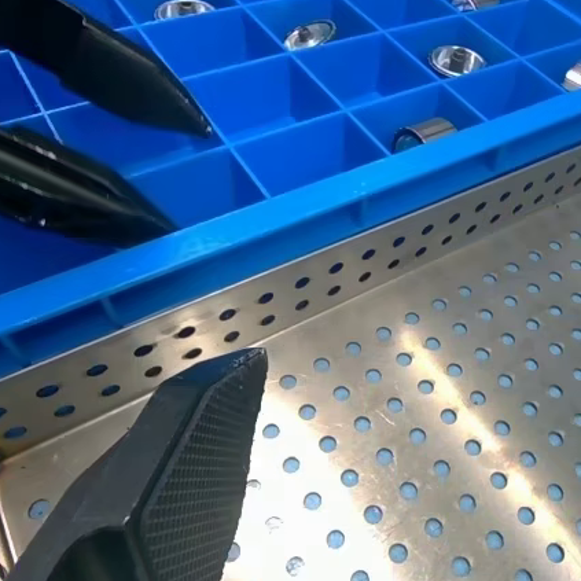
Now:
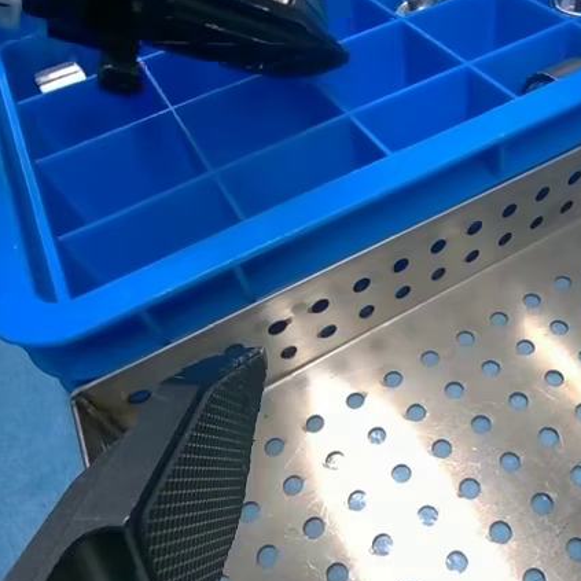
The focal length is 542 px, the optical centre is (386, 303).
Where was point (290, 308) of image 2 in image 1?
[157, 334]
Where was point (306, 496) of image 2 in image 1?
hidden
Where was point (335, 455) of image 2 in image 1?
hidden
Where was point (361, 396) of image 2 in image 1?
hidden
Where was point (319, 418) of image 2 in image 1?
hidden
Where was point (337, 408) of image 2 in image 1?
hidden
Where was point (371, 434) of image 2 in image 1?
hidden
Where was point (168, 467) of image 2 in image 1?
on the gripper
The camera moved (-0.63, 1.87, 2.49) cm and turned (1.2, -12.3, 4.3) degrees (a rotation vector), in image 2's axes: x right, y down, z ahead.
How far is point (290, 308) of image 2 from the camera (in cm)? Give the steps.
In image 1: (157, 334)
Lens distortion: small
Corrected for the turn = (157, 334) rotated by (-1.2, 12.3, -4.3) degrees = (287, 355)
Shift in y = 355 - 308 = 47 px
Pixels from centre = 355 - 303 = 52 px
Depth = (focal length · move down - pixels from centre · move ahead) / shift = (542 · 1.87 - 52 · 2.49) / 47 = (1013.54 - 129.48) / 47 = 884.06 / 47 = 18.8 cm
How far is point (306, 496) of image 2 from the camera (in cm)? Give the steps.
In image 1: hidden, so can't triangulate
Estimated depth ≈ 18.9 cm
